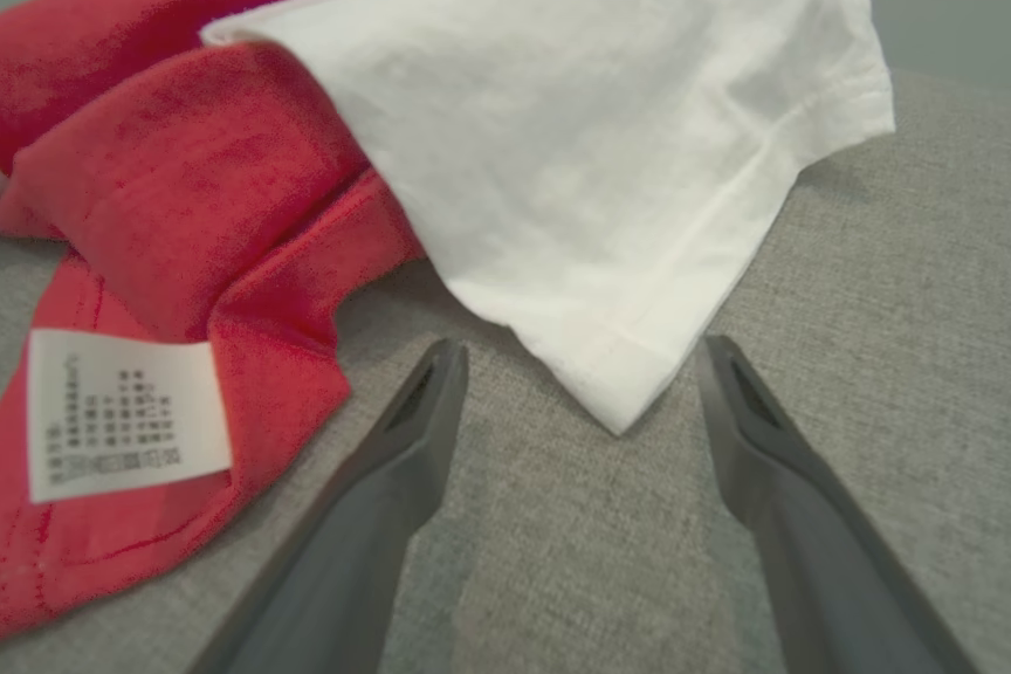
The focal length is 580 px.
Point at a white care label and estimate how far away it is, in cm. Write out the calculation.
Location: (123, 417)
Edge pixels: (123, 338), (131, 489)
Apparent size = sqrt((131 - 123)^2 + (489 - 338)^2) = 151 px
Actual size ≈ 2.6 cm
Depth = focal length * actual size / apparent size = 580 * 2.6 / 151 = 10.0 cm
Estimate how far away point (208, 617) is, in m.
0.10
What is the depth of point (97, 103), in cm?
11.2
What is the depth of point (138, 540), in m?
0.10
